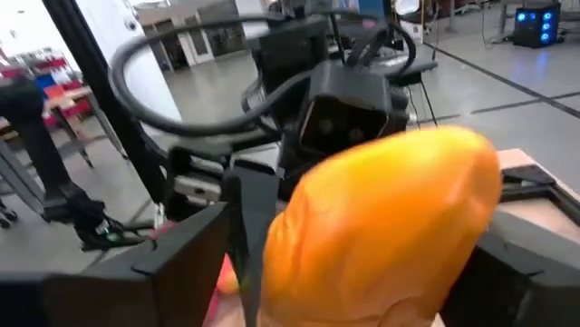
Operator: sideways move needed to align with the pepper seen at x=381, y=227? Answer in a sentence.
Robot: The TCP must translate sideways to align with the pepper seen at x=381, y=227, by 0.9 cm right.
